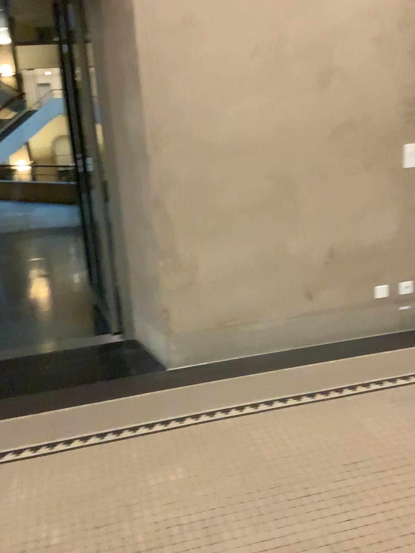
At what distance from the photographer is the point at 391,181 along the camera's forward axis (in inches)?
138

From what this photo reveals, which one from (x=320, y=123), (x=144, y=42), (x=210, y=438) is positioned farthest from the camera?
(x=320, y=123)

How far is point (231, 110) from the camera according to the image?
10.4ft

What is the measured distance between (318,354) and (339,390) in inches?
19.7

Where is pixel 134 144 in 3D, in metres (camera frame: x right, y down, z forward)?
(-0.43, -0.77, 3.25)

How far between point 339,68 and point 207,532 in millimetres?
2570

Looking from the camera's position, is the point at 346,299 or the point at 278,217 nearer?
the point at 278,217

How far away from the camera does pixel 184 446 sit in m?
2.66

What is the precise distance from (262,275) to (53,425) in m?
1.49

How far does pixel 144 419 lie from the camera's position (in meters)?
2.91

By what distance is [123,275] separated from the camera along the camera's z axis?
12.3 feet

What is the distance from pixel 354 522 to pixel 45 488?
128 cm

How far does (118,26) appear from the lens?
3044 millimetres

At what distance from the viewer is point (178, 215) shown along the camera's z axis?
3.25 m

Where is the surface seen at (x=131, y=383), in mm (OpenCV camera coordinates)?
(-446, 628, 3310)

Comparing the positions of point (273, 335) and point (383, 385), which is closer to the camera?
point (383, 385)

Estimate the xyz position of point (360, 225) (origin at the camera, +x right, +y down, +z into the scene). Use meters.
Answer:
(0.97, -0.32, 3.54)

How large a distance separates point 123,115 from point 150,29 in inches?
19.4

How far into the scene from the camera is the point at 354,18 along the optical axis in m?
3.18

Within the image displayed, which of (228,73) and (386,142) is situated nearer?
(228,73)

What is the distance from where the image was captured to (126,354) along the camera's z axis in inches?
148

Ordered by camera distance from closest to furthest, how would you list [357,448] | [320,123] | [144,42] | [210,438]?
[357,448]
[210,438]
[144,42]
[320,123]

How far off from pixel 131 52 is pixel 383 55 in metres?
1.48
